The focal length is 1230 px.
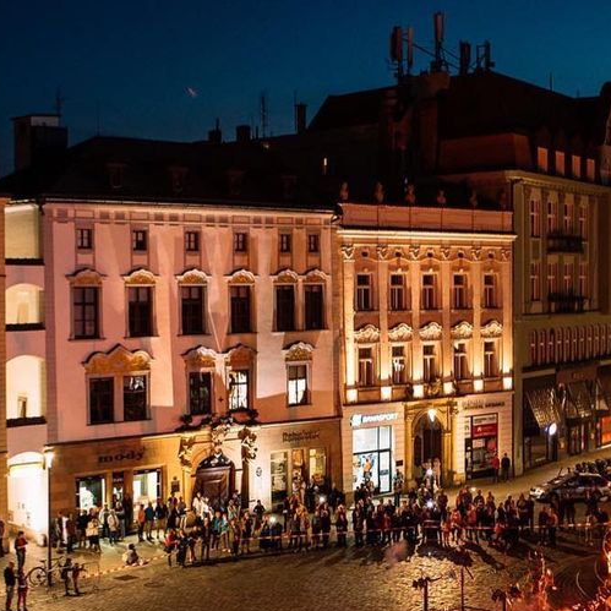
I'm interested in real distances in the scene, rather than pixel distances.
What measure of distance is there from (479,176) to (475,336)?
8537 millimetres

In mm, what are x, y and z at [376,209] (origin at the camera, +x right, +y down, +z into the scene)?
(3240, -4339, 56005)

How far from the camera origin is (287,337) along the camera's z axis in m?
52.7

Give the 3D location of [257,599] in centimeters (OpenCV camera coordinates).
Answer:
(-141, 873, 3678)

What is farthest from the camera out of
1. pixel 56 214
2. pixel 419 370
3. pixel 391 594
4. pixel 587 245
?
pixel 587 245

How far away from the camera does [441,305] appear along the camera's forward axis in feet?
193

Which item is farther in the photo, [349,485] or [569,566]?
[349,485]

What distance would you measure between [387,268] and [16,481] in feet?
64.8

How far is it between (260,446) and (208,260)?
7.99m

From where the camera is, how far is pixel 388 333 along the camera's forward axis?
5640 centimetres

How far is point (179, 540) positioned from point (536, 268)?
1174 inches

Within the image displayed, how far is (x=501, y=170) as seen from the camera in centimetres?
6236

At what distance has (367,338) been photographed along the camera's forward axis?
55490 millimetres

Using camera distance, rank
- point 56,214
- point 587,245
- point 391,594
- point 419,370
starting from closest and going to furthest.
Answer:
1. point 391,594
2. point 56,214
3. point 419,370
4. point 587,245

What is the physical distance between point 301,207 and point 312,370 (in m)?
7.06

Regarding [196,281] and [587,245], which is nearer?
[196,281]

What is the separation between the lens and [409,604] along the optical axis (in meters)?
35.9

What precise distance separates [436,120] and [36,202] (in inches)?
1048

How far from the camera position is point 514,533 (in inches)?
1693

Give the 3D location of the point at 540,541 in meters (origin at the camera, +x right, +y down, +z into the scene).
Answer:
(8.42, 8.47, 43.81)

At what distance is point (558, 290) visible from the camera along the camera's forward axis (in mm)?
66899

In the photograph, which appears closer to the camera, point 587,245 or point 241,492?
point 241,492

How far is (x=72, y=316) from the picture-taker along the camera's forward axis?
47181 millimetres
